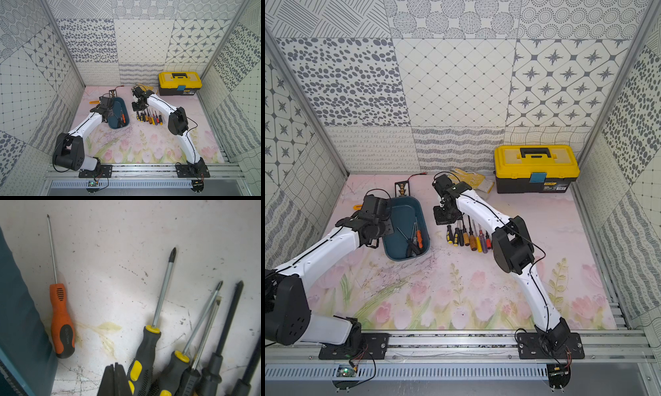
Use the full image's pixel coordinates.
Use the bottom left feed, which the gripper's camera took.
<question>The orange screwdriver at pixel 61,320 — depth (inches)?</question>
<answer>~5.7 inches</answer>
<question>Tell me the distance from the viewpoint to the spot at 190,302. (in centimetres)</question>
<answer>~14.0 centimetres</answer>
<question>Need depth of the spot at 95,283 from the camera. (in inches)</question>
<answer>~5.9 inches</answer>
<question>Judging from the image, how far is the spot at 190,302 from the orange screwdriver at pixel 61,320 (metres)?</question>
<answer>~0.140 metres</answer>
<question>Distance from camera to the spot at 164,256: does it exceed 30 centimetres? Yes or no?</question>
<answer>no</answer>
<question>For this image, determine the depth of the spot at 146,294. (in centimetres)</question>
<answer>~14.4 centimetres</answer>
